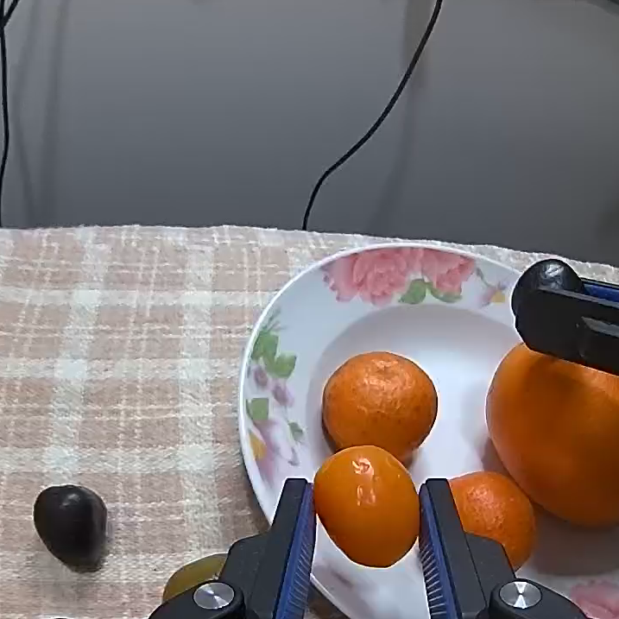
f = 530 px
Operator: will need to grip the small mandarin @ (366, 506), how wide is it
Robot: approx. 2.2 cm
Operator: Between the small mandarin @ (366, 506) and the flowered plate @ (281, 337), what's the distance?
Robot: approx. 8.6 cm
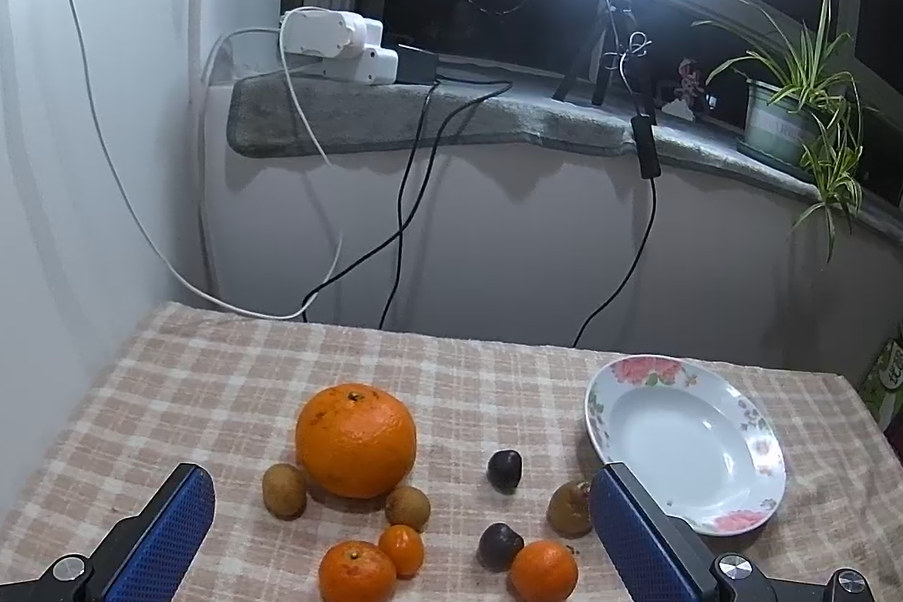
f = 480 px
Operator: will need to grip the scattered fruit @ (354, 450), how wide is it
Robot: approx. 7.1 cm
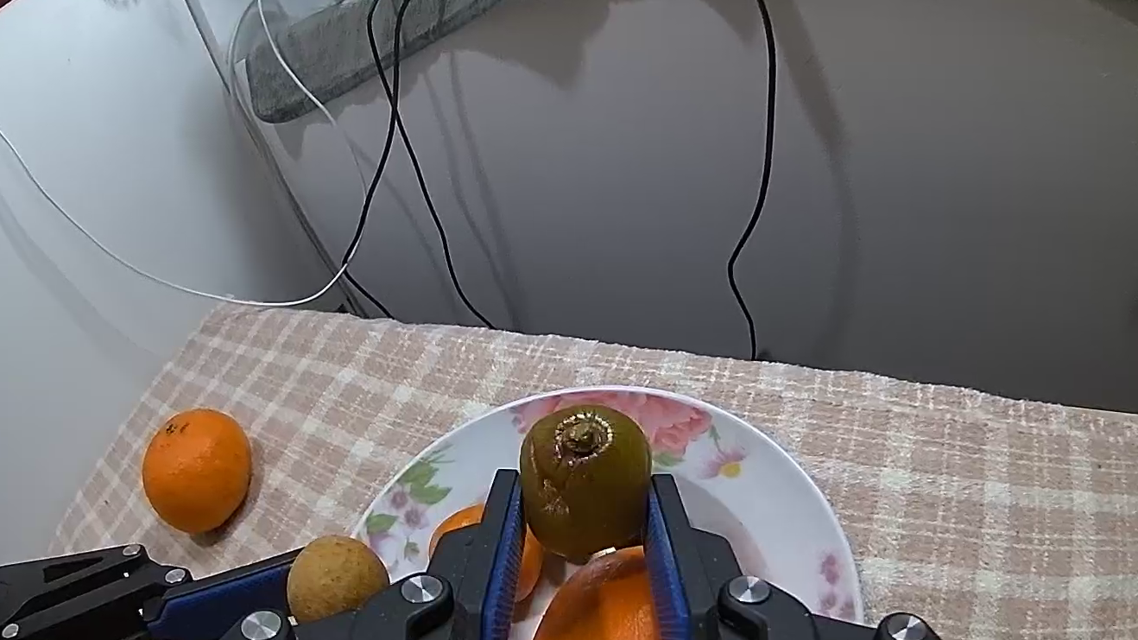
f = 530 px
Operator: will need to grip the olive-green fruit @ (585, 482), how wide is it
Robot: approx. 2.7 cm
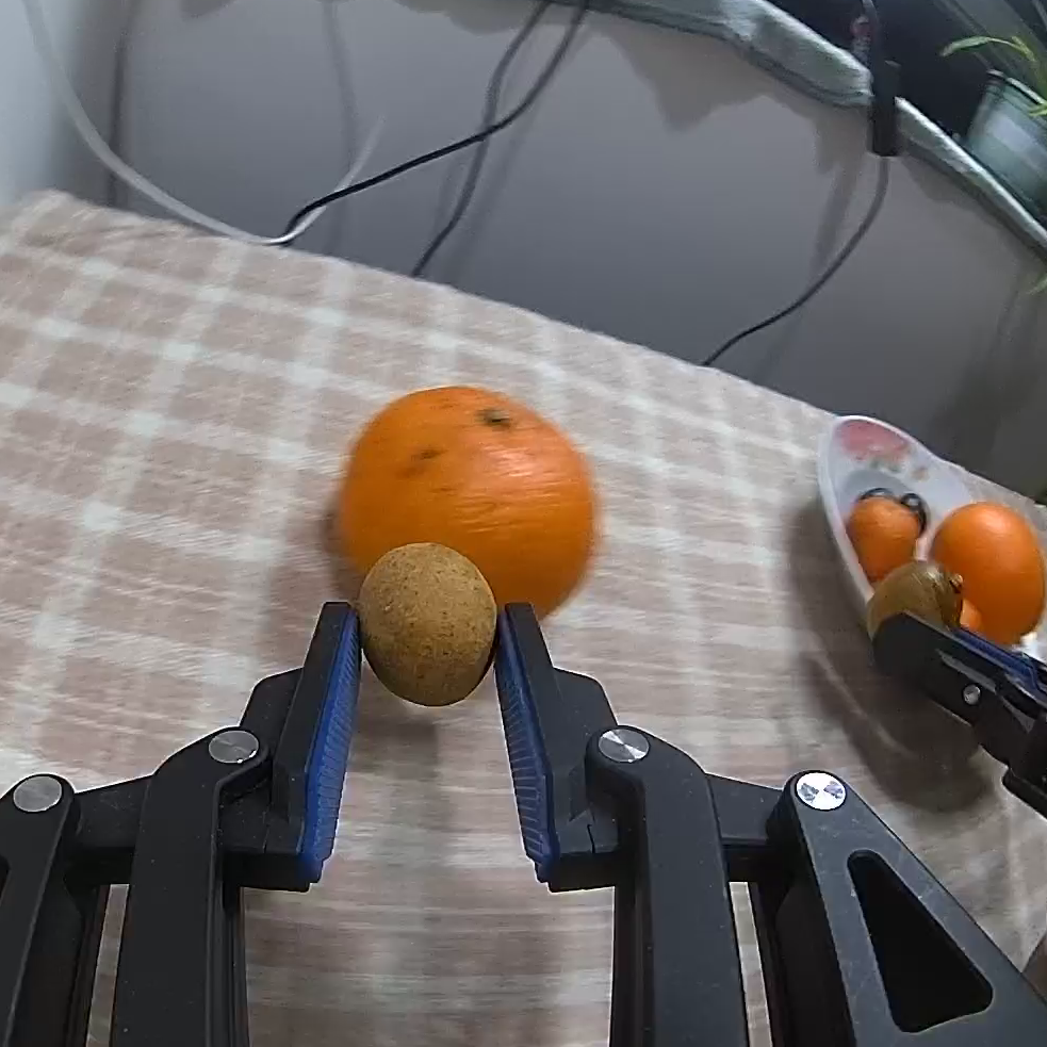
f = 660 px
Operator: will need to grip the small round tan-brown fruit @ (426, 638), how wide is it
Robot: approx. 2.5 cm
